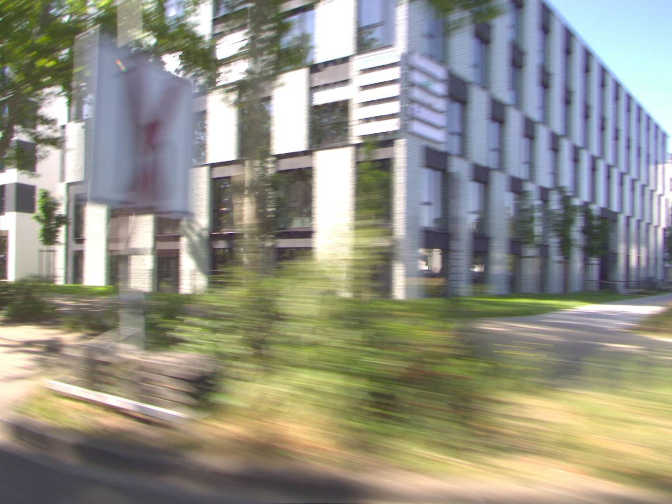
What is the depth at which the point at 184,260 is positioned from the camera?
21793 millimetres

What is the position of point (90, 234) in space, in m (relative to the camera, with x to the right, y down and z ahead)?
(-15.49, -1.07, 25.22)

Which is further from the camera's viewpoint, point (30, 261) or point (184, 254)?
point (30, 261)

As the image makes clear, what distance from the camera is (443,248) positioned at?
1910cm

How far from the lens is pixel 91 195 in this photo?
3.77 metres

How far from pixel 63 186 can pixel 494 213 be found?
1062 inches

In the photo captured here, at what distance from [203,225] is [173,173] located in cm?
1771

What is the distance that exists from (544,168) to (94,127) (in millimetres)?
28280

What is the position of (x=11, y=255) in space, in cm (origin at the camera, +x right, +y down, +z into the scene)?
(-2377, 29, 2903)

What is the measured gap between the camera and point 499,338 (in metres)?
7.81

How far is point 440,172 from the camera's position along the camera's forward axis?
1993 centimetres

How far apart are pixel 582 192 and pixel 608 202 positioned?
7872 mm

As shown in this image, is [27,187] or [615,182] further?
[615,182]

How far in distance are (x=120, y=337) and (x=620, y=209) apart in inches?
1802

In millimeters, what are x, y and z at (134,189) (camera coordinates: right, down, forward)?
(-2030, -601, 4051)

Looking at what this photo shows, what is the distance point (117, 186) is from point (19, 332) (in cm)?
586

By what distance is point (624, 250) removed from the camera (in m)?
39.7

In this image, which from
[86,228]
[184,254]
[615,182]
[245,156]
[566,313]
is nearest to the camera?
[245,156]

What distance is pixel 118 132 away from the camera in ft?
13.1

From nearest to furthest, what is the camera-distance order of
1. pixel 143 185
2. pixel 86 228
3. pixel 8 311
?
pixel 143 185, pixel 8 311, pixel 86 228

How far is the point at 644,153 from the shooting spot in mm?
45373

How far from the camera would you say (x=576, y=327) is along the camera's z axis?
9586mm

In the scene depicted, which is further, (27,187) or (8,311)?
(27,187)
